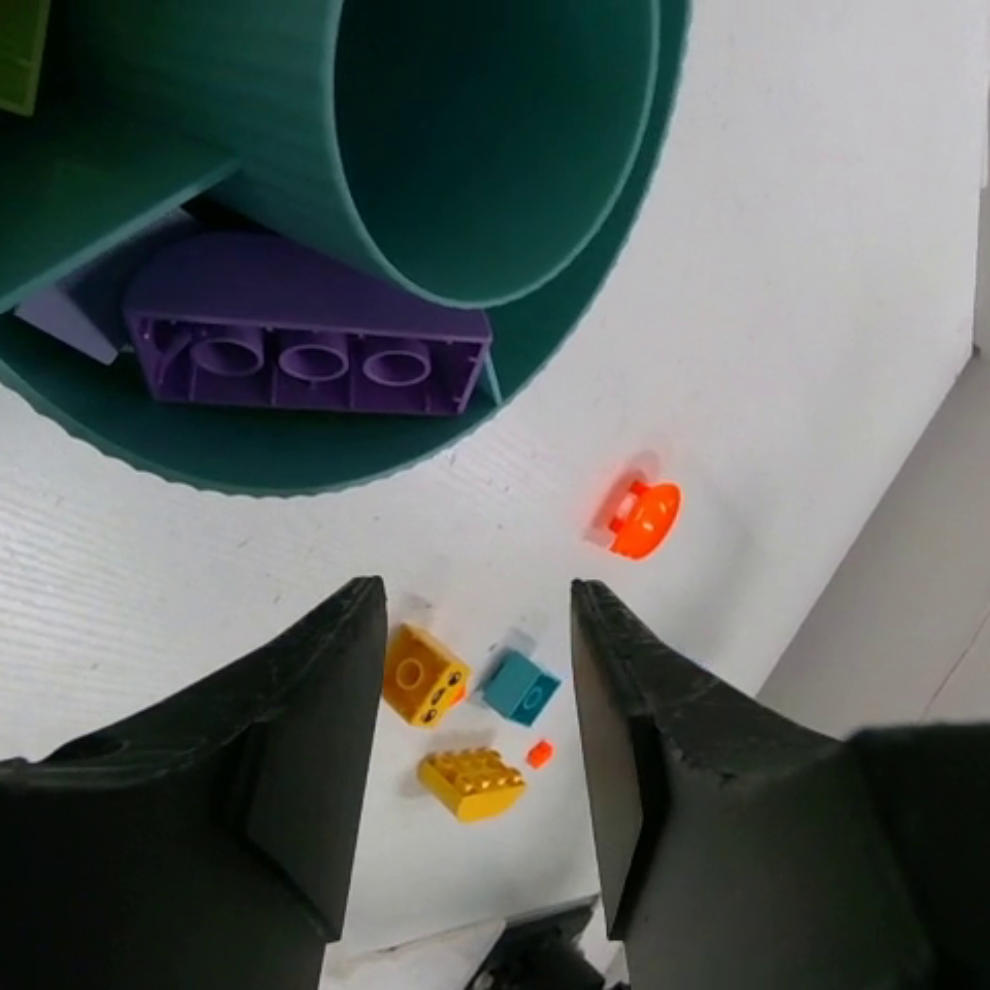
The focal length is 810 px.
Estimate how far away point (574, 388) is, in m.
0.362
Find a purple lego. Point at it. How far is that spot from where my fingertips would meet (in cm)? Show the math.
Where the fingertips would meet: pixel (472, 595), depth ≈ 14.9 cm
Purple lego: pixel (240, 318), depth ≈ 13.8 cm
Ahead = object depth - fingertip depth = 13.8 - 14.9 = -1.1 cm
Right of the fingertips ≈ -3.9 cm
Down from the fingertips ≈ -4.8 cm
Straight-line distance = sqrt(ahead^2 + right^2 + down^2) = sqrt((-1.1)^2 + (-3.9)^2 + (-4.8)^2) = 6.3 cm
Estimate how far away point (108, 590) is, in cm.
23.8
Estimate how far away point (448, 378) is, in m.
0.165
